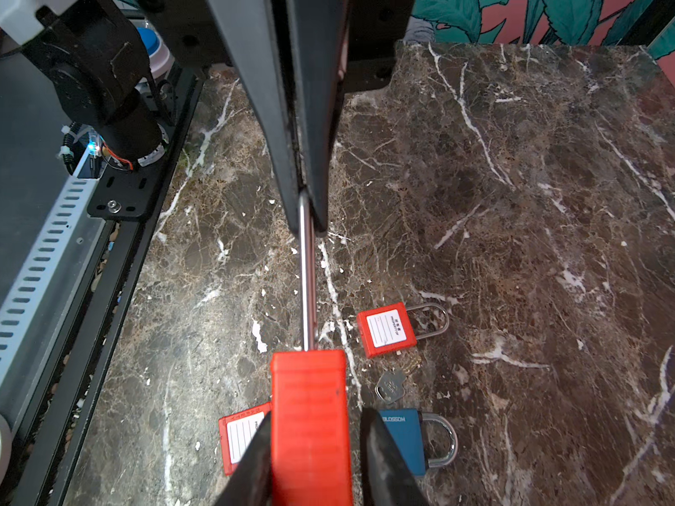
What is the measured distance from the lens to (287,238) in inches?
12.69

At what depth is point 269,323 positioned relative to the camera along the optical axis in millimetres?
280

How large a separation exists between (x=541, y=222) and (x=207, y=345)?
0.388 meters

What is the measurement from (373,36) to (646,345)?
36.8cm

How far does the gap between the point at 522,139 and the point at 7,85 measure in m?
0.752

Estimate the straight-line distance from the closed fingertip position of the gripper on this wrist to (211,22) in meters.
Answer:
0.142

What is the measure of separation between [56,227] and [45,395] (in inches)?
6.89

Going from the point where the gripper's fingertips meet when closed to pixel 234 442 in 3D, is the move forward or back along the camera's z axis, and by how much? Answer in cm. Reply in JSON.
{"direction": "forward", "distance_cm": 12.5}

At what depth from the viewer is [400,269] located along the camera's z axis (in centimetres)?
31.3

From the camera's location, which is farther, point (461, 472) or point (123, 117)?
point (123, 117)

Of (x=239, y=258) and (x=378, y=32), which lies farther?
(x=239, y=258)

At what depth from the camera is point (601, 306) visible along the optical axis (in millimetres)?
308

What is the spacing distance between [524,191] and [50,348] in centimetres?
53.8

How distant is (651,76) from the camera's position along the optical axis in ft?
1.554

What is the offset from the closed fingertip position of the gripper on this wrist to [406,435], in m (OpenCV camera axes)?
(0.062, 0.086, 0.139)

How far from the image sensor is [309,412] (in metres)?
0.073

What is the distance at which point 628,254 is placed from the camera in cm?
33.6

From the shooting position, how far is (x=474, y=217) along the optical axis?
347 mm

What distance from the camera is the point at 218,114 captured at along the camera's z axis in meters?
0.401

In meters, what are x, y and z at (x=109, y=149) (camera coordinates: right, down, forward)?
(-0.272, -0.115, 0.324)

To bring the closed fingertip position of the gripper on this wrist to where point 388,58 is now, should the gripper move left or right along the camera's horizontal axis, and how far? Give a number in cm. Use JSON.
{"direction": "right", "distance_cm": 3.0}

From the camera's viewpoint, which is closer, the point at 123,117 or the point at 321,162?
the point at 321,162

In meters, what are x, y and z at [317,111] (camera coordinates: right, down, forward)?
(-0.007, -0.043, 0.095)

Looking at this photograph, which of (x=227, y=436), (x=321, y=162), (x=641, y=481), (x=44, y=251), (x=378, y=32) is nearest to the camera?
(x=321, y=162)

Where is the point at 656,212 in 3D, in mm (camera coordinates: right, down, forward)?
(373, -45, 363)

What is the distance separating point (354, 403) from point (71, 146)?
0.457 meters

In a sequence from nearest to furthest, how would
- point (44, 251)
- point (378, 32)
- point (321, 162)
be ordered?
point (321, 162), point (378, 32), point (44, 251)
